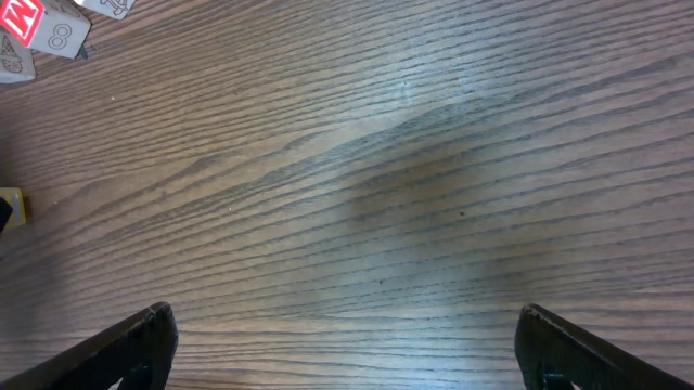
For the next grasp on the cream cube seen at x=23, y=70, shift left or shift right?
Left
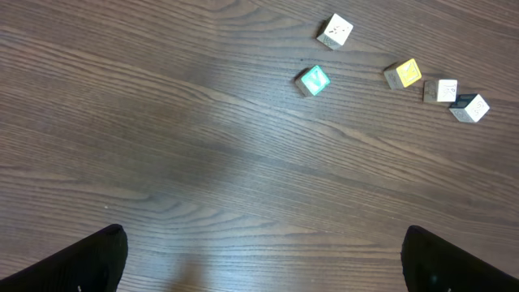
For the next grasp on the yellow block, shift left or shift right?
Right
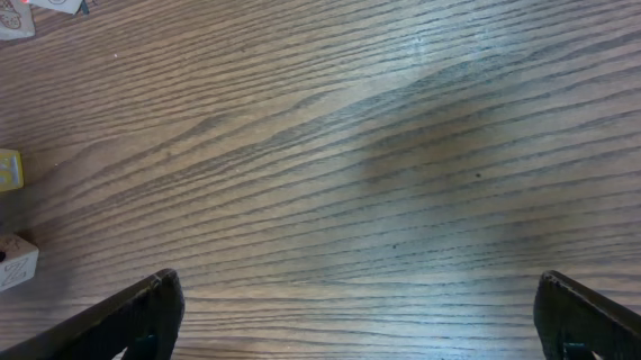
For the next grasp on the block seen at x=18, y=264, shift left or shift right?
Left
